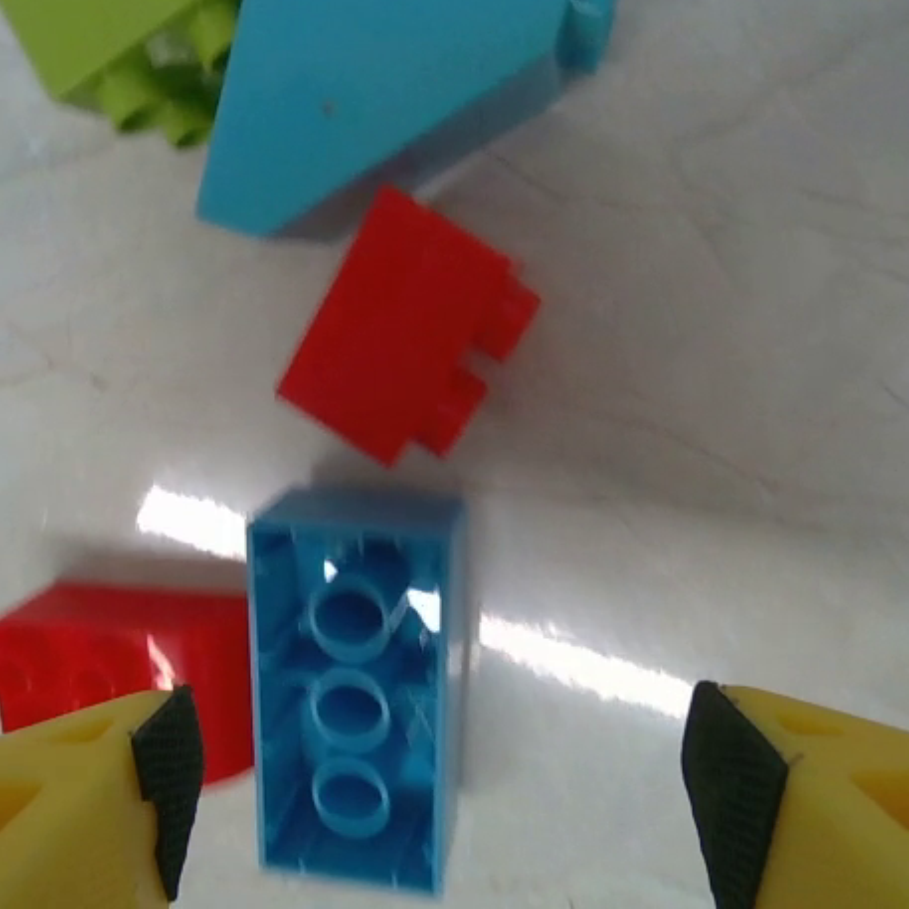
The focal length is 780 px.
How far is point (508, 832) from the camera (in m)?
0.15
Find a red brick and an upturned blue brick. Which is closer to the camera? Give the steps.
Red brick: pixel (398, 347), depth ≈ 10.2 cm
Upturned blue brick: pixel (355, 691), depth ≈ 12.7 cm
Compare the depths: 10.2 < 12.7
Closer: red brick
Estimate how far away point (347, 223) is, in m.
0.12
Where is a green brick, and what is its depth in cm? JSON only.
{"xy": [132, 24], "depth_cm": 9.8}
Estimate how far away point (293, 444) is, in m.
0.14
